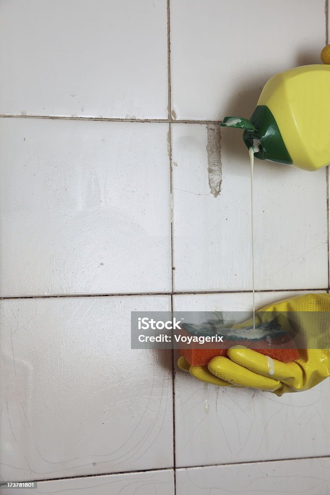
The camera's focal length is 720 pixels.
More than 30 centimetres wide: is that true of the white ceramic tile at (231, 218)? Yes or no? no
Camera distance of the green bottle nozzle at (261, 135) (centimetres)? 59 centimetres or so.
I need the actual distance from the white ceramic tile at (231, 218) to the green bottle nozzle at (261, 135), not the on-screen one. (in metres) Roughly 0.09 metres in a straight line.
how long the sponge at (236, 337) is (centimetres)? around 9 centimetres
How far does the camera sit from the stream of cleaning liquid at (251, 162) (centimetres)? Maybe 62 centimetres.
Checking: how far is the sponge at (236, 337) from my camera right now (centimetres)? Looks like 59 centimetres.
